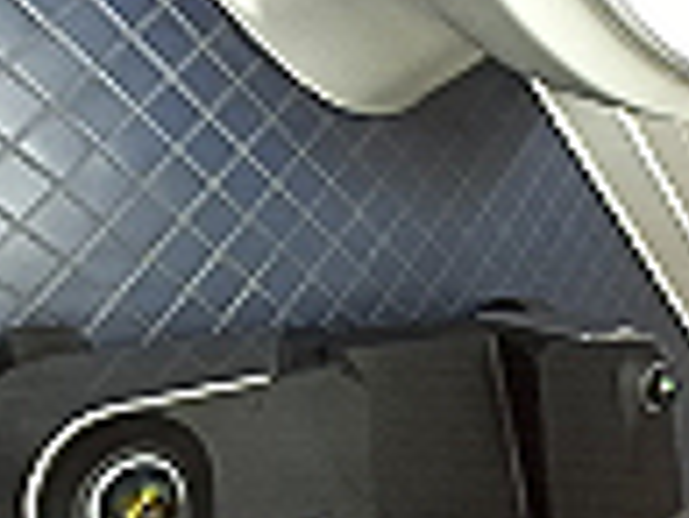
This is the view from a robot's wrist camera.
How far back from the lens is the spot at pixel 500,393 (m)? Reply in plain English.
Along the camera's viewing axis, the spot at pixel 500,393 is 0.630 m out.
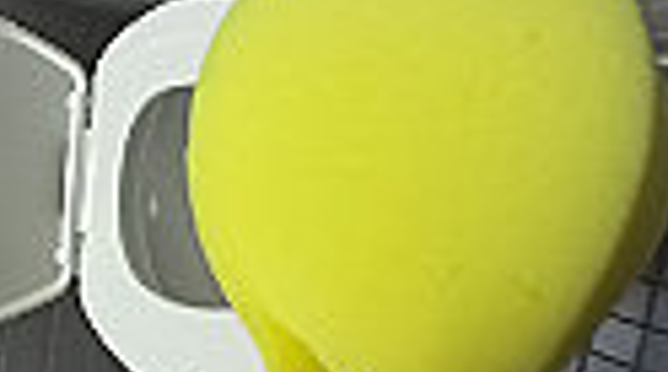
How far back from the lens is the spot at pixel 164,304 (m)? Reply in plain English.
Along the camera's viewing axis, the spot at pixel 164,304 is 0.458 m out.
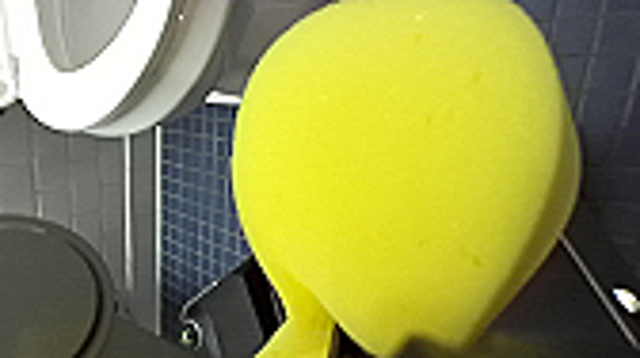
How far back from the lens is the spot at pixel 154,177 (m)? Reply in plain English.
Along the camera's viewing axis, the spot at pixel 154,177 is 1.143 m out.
